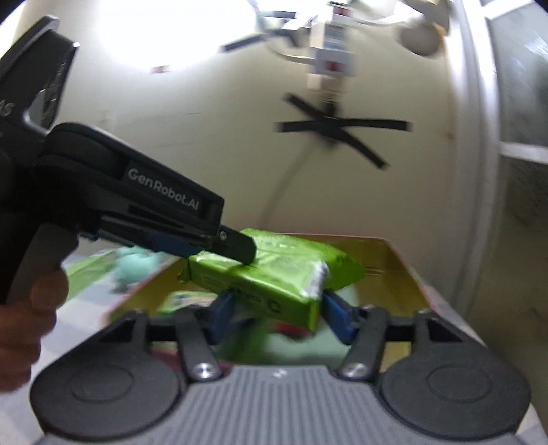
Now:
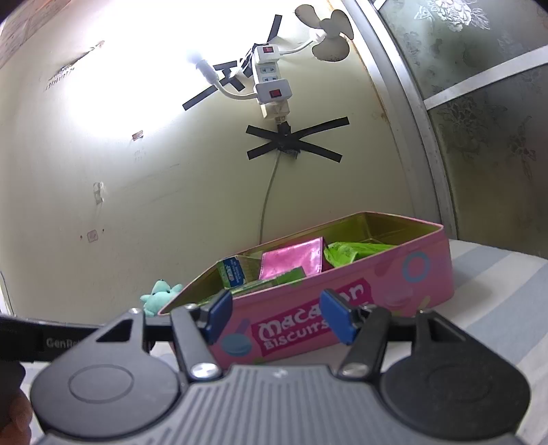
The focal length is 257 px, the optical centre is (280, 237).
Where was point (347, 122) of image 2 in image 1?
[405, 128]
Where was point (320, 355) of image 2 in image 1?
hidden
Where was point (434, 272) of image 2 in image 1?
hidden
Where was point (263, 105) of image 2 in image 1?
[315, 75]
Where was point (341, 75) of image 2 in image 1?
[419, 72]
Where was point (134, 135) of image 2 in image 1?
[158, 68]
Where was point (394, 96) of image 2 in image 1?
[470, 120]
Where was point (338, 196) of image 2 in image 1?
[366, 209]
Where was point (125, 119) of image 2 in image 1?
[152, 47]
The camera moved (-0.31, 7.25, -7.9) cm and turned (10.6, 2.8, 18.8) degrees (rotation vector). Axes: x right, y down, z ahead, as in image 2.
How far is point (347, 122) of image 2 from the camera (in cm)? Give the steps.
Match in image 1: (405, 128)
Lens distortion: too large to triangulate
Depth: about 50.6 cm
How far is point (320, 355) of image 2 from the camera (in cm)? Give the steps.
Match in image 1: hidden, so can't triangulate
Depth: about 20.6 cm
